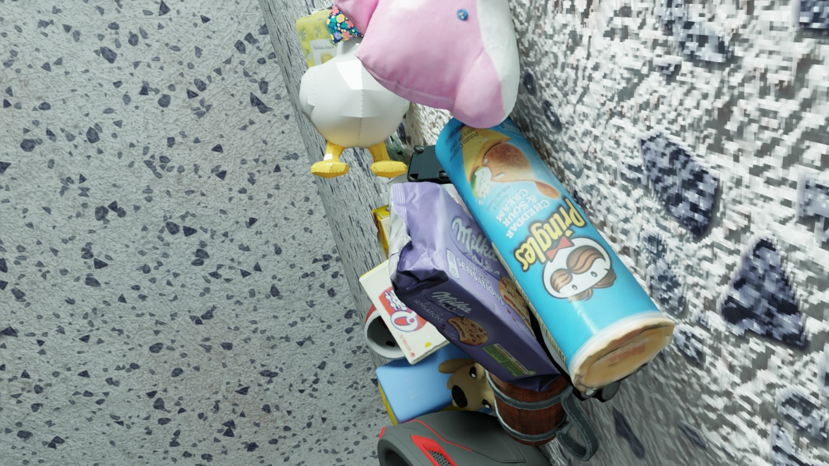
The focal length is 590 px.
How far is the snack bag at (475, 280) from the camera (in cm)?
48.8
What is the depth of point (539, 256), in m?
0.398
